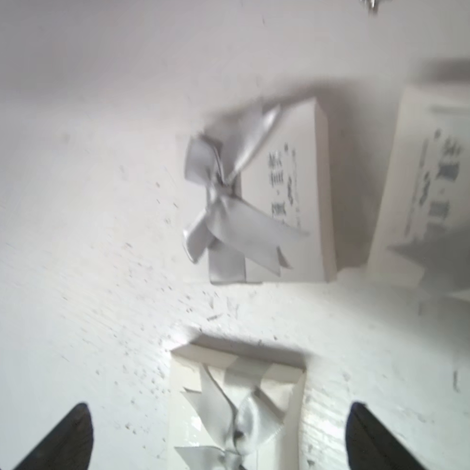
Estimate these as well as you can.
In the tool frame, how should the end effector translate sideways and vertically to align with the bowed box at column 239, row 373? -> 0.9 cm right, 4.9 cm down
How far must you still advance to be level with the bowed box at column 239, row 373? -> 5.9 cm
